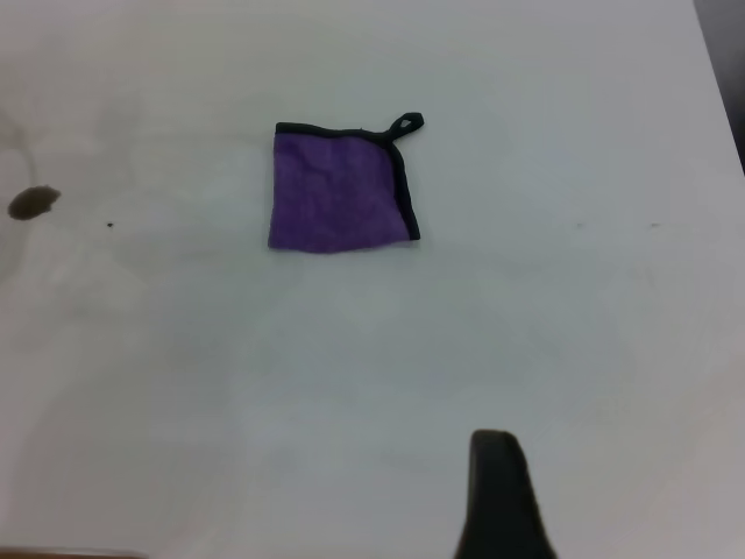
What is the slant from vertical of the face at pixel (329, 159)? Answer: 83 degrees
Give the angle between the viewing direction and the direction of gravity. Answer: 29 degrees
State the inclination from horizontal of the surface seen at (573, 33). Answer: 0 degrees
